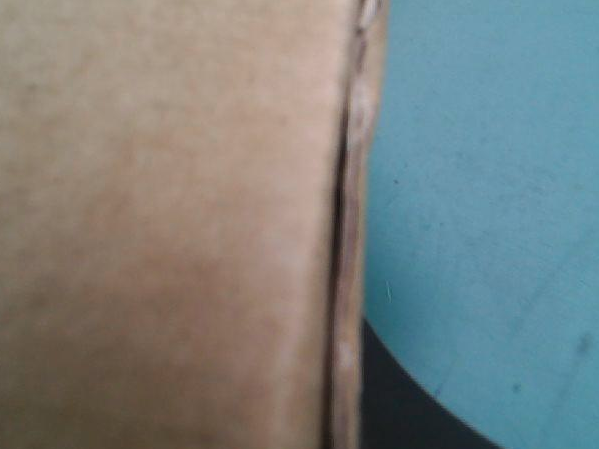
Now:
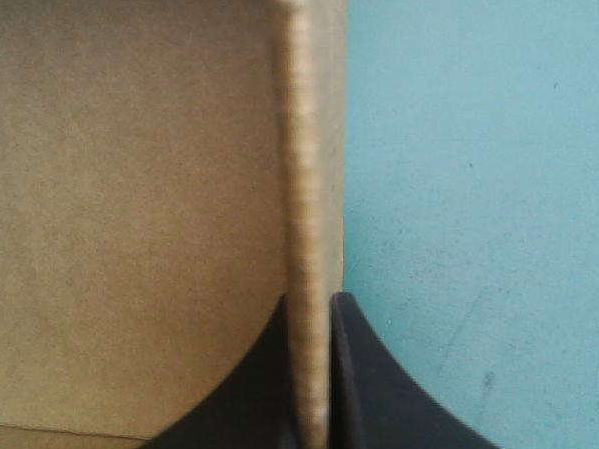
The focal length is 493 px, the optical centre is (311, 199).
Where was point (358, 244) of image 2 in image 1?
[423, 153]
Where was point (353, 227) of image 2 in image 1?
[418, 129]
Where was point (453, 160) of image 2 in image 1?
[573, 40]
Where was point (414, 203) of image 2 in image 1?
[508, 100]
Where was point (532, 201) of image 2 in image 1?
out of view
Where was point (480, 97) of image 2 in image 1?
out of view
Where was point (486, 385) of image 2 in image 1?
[580, 351]
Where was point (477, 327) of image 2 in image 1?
[578, 276]
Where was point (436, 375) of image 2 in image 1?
[513, 333]
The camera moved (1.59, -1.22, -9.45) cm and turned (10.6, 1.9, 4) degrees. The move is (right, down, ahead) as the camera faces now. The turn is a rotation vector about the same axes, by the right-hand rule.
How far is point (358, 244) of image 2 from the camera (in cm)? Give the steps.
Same point in image 1: (423, 153)
Lens distortion: small
Corrected for the turn = (423, 153) rotated by (-10.6, -1.9, -4) degrees = (405, 237)
Disparity in x = 405 - 358 = 47 px
Pixels from centre = 405 - 311 = 94 px
Depth = (focal length * move right - pixels from centre * move ahead) / disparity = (493 * 1.59 - 94 * (-9.45)) / 47 = (783.87 - (-888.3)) / 47 = 1672.17 / 47 = 35.6 cm
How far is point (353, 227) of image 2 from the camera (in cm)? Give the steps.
Same point in image 1: (418, 129)
Lens distortion: small
Corrected for the turn = (418, 129) rotated by (-10.6, -1.9, -4) degrees = (398, 214)
Disparity in x = 398 - 353 = 45 px
Pixels from centre = 398 - 311 = 87 px
Depth = (focal length * move right - pixels from centre * move ahead) / disparity = (493 * 1.59 - 87 * (-9.45)) / 45 = (783.87 - (-822.15)) / 45 = 1606.02 / 45 = 35.7 cm
